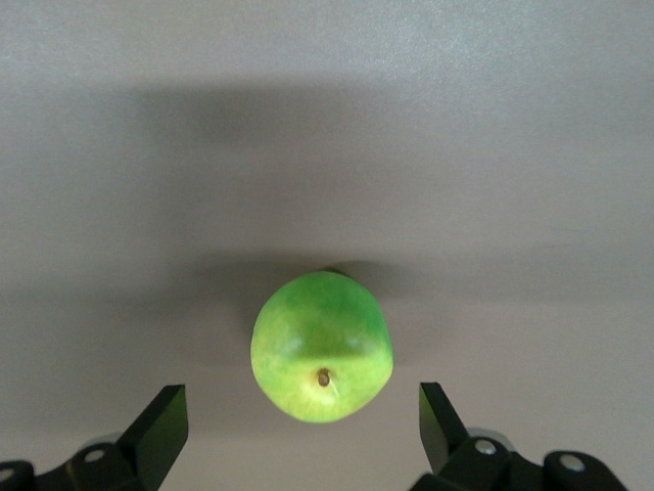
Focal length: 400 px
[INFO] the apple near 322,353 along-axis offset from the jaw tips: 3.6 centimetres
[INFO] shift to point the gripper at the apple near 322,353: right: 0.8 centimetres and up: 0.2 centimetres
